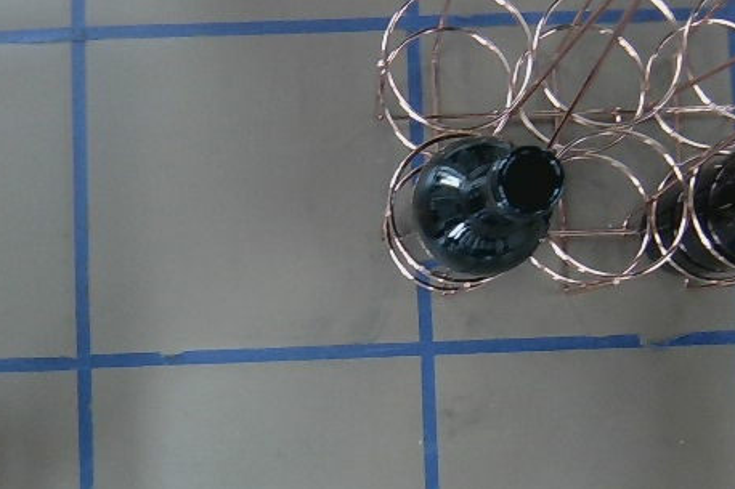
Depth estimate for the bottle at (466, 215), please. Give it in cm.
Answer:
Approx. 36 cm.
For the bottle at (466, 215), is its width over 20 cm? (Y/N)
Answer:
N.
